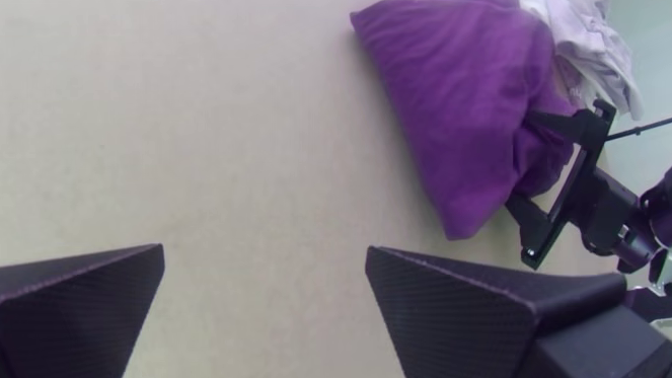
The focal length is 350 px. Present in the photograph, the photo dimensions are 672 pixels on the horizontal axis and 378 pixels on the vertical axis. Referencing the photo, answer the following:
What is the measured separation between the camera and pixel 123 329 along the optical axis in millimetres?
72

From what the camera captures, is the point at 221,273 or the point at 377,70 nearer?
the point at 221,273

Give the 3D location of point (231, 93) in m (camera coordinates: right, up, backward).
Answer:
(-0.064, 0.059, -0.204)

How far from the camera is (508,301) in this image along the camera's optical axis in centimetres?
5.6

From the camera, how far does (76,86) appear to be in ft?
0.51

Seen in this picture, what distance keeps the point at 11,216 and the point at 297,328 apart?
187mm

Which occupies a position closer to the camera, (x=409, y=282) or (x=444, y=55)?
(x=409, y=282)

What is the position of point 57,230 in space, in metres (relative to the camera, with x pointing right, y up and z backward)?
(-0.148, -0.026, -0.145)

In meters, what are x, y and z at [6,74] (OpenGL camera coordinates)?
(-0.193, 0.068, -0.130)

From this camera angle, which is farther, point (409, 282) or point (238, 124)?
point (238, 124)

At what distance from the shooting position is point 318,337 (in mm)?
217

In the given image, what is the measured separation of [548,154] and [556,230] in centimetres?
7.5

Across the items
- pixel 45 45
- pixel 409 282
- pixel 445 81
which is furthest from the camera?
pixel 445 81

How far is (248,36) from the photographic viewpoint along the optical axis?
0.703 feet

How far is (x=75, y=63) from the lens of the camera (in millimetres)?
155

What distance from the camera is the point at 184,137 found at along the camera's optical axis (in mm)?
187

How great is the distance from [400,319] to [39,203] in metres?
0.19

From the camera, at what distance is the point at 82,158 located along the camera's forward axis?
156 millimetres

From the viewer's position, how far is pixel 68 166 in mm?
151

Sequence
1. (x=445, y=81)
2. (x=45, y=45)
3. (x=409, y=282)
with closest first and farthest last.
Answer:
(x=409, y=282)
(x=45, y=45)
(x=445, y=81)

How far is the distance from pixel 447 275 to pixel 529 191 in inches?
10.69

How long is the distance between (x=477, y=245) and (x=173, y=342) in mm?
262

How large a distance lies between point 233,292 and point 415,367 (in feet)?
0.45
